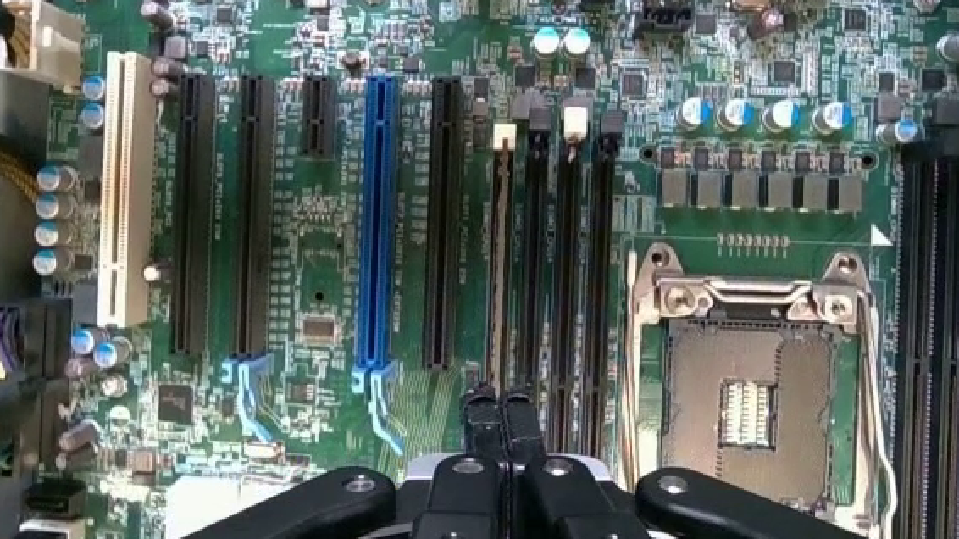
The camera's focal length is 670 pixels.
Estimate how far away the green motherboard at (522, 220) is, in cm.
21.2
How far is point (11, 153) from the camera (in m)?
0.21
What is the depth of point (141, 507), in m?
0.22
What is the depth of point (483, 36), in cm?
21.2
